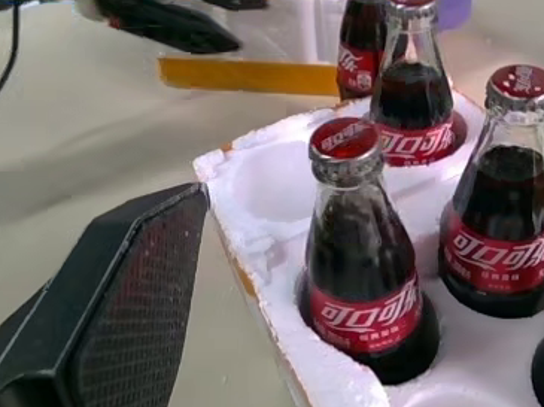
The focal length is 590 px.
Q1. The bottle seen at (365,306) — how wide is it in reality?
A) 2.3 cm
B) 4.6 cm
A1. B

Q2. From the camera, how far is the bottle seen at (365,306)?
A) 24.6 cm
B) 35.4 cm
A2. A

